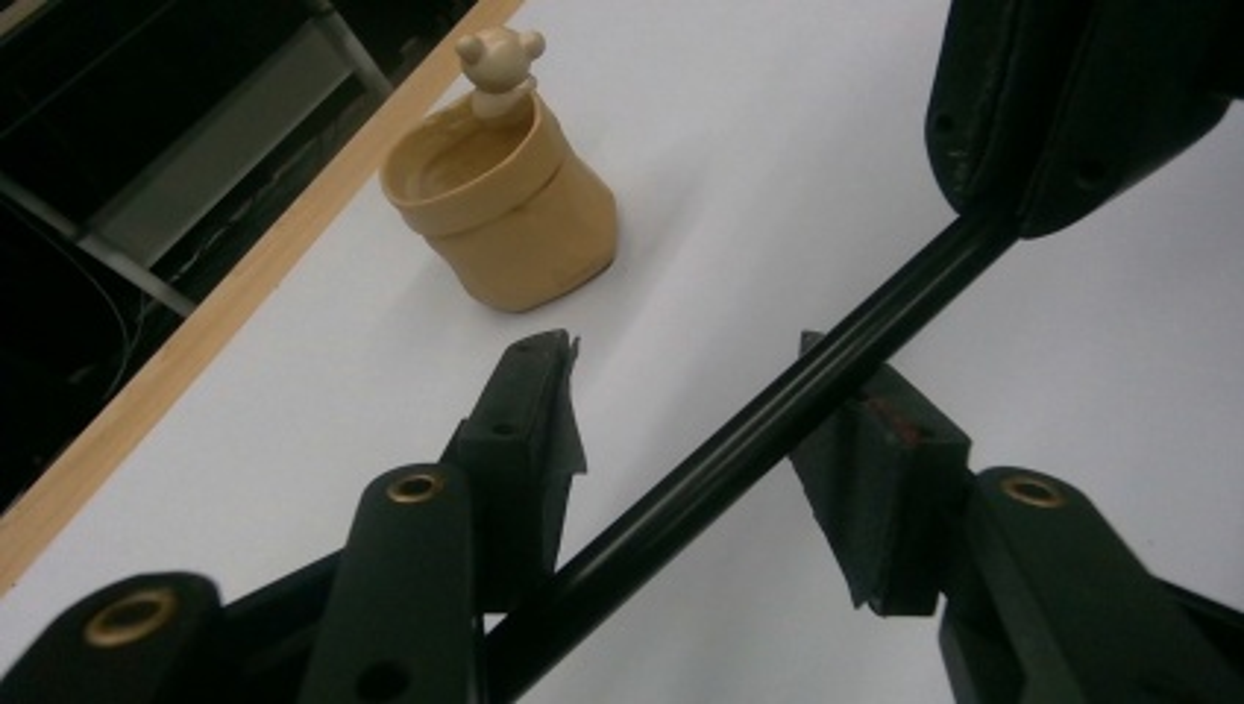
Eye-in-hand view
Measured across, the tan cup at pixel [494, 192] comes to 69 mm.
